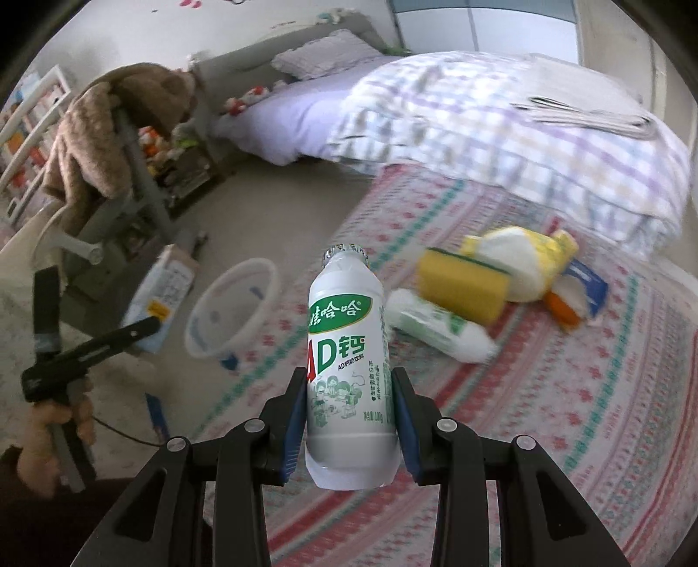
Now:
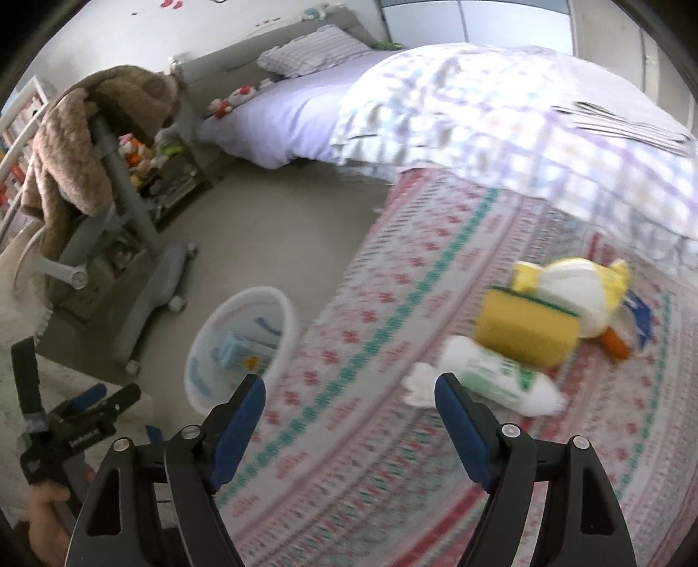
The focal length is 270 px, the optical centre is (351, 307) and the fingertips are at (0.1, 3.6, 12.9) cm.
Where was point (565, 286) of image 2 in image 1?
[500, 250]
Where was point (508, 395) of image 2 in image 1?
[440, 337]
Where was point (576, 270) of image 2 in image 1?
[509, 237]
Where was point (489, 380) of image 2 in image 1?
[422, 322]
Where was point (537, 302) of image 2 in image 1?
[469, 260]
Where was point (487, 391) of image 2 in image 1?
[422, 333]
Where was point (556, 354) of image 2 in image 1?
[488, 307]
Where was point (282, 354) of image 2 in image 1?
[264, 307]
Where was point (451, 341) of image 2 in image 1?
[394, 292]
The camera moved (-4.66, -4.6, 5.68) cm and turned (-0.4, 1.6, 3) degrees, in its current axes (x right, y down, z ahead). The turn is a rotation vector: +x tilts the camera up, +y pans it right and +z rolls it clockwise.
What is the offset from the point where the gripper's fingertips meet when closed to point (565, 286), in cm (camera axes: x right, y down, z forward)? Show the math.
In image 1: (500, 250)
Lens distortion: too large to triangulate
Estimated depth ≈ 17.6 cm
Right of the camera ≈ 18.3 cm
Down from the camera ≈ -1.8 cm
From the fingertips = (right, down, depth) − fingertips = (18.3, -1.8, 17.6) − (0.1, 3.6, 12.9) = (18.2, -5.4, 4.7) cm
If I closed now, would that point be between the fingertips? no
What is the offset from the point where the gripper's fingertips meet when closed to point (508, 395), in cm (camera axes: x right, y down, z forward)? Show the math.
In image 1: (440, 337)
Lens distortion: too large to triangulate
Estimated depth ≈ 17.0 cm
Right of the camera ≈ 11.8 cm
Down from the camera ≈ 6.6 cm
From the fingertips = (right, down, depth) − fingertips = (11.8, 6.6, 17.0) − (0.1, 3.6, 12.9) = (11.7, 3.0, 4.1) cm
If I closed now, would that point be between the fingertips? no
